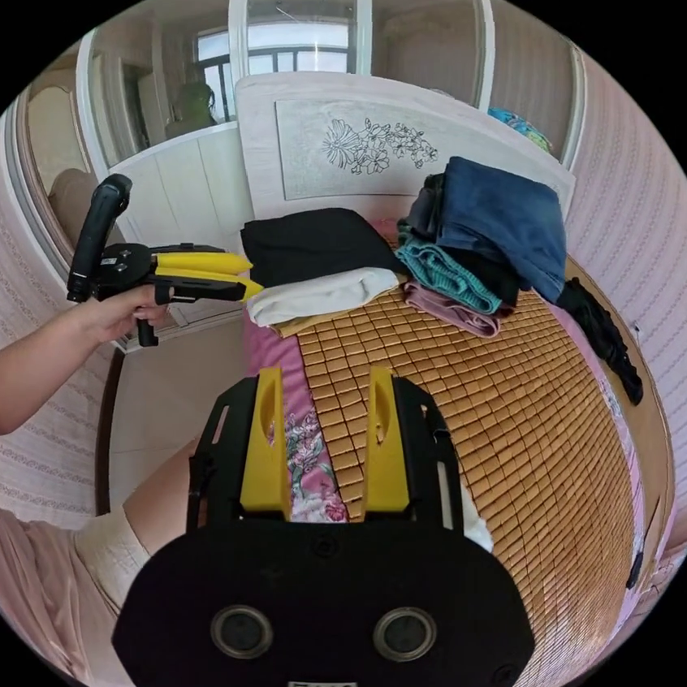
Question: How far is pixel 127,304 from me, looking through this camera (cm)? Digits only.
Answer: 16.3

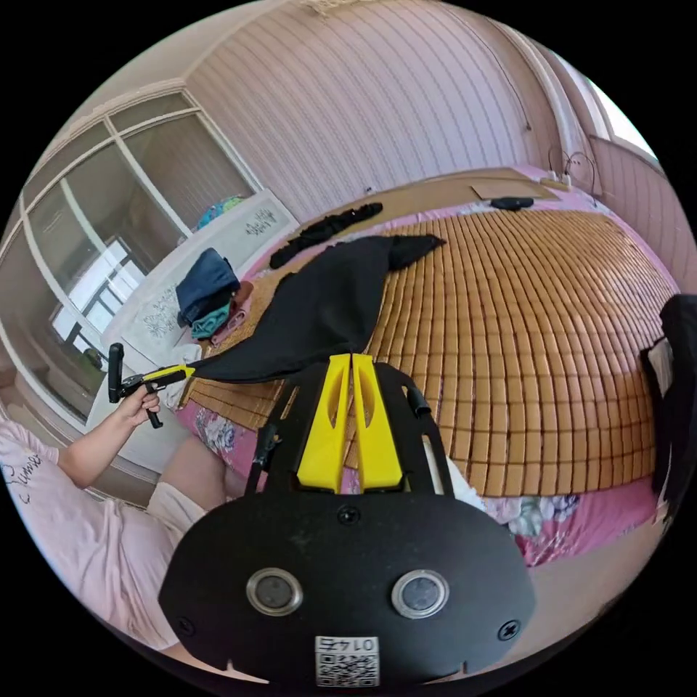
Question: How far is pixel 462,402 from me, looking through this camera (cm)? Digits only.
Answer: 24.4

